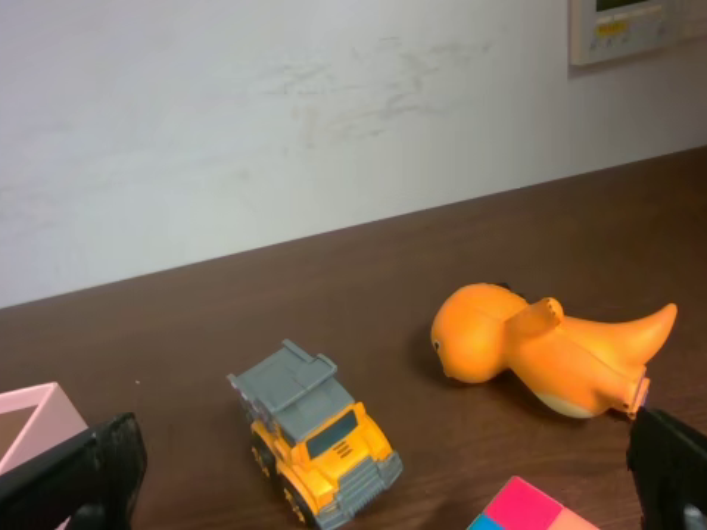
**What's the depth of the orange dinosaur seen at (541, 339) in this frame?**
Roughly 27.8 cm.

**What's the depth of the point at (576, 96) in this frame?**
Roughly 60.3 cm.

**What's the depth of the wall panel seen at (638, 27) in this frame?**
Roughly 57.0 cm.

**What's the depth of the colour cube seen at (533, 507) in this frame?**
Roughly 20.2 cm.

**What's the depth of the yellow dump truck seen at (315, 432) in this frame?**
Roughly 25.2 cm.

